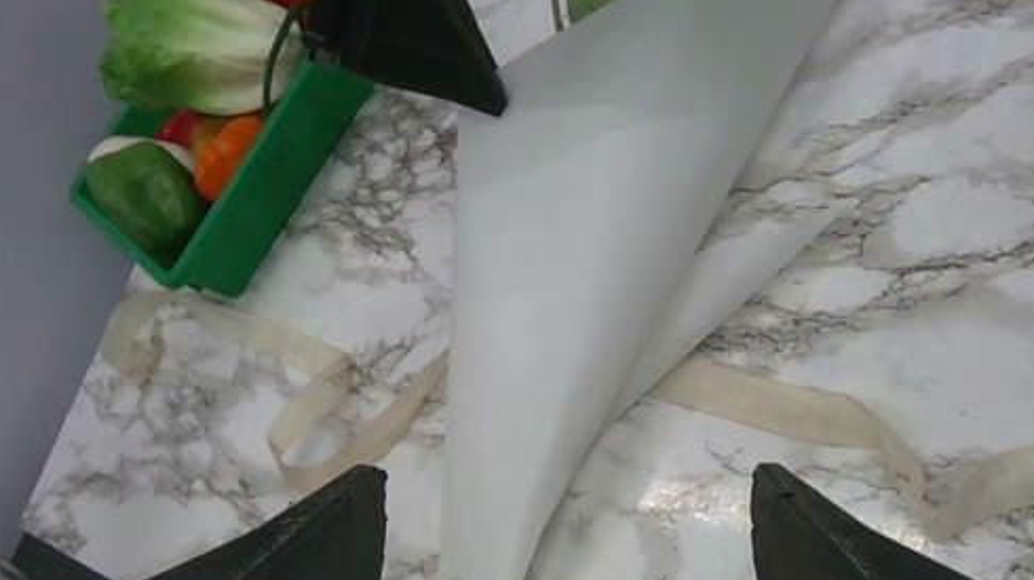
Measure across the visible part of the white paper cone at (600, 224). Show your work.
Real size ≈ 14.4 cm
Opposite edges: (459, 148), (684, 269)
Size in the image = sqrt((684 - 459)^2 + (269 - 148)^2) = 255 px
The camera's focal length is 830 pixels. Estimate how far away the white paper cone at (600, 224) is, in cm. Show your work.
Distance = focal length * real size / size in the image = 830 * 14.4 / 255 = 46.9 cm
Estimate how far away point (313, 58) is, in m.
0.40
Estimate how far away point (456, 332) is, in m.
0.46
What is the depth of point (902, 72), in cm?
44.1
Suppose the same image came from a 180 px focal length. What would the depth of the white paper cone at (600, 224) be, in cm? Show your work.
Distance = focal length * real size / size in the image = 180 * 14.4 / 255 = 10.2 cm
